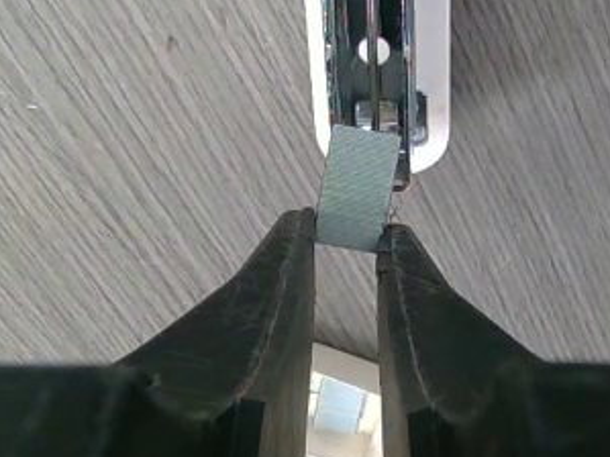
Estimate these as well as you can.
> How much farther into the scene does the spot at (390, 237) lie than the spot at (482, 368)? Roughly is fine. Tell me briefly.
About 5 cm.
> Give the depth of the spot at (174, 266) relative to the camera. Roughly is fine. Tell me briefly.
Roughly 22 cm from the viewpoint.
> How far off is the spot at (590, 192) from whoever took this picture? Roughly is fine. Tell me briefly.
Around 18 cm.
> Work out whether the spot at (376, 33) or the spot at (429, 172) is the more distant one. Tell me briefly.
The spot at (429, 172) is further.
